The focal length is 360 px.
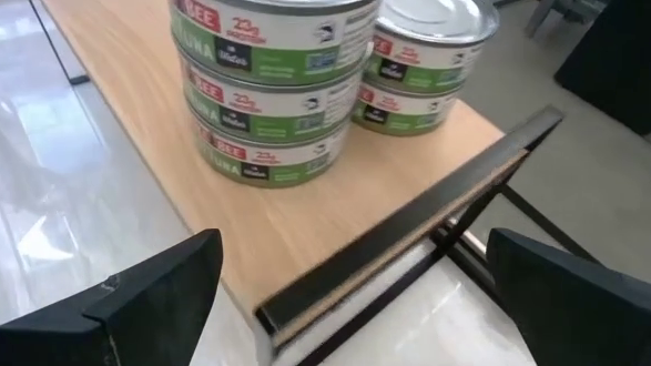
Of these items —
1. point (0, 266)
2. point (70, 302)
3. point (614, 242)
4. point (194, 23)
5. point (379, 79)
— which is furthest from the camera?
point (614, 242)

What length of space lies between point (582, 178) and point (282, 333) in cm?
197.3

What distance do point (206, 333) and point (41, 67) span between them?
382 mm

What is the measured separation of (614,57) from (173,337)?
2481mm

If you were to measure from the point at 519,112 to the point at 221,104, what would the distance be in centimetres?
207.7

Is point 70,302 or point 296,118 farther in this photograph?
point 296,118

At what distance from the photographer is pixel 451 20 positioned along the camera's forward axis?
0.195 m

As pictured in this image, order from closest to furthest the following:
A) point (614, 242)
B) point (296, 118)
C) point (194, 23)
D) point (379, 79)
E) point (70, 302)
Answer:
1. point (70, 302)
2. point (194, 23)
3. point (296, 118)
4. point (379, 79)
5. point (614, 242)

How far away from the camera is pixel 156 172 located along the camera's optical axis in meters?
0.180

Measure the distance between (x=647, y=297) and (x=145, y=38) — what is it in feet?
0.930

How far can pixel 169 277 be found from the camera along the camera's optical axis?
77 millimetres

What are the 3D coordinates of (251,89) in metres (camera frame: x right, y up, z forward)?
(-0.029, 0.037, 0.144)

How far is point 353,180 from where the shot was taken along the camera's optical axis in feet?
0.630

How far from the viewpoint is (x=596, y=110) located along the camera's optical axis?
2037mm

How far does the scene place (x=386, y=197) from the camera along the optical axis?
0.616 feet

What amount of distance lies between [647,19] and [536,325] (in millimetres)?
2370

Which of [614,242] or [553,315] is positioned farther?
[614,242]

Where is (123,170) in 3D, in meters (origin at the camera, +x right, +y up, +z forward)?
(-0.197, 0.012, 0.356)

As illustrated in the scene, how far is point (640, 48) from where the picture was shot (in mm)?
1788

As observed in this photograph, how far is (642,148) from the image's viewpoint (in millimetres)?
1878

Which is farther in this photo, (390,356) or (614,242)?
(614,242)

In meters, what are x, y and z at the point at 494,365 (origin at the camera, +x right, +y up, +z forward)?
(0.143, -0.154, 0.298)

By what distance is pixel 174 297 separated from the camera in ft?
0.260
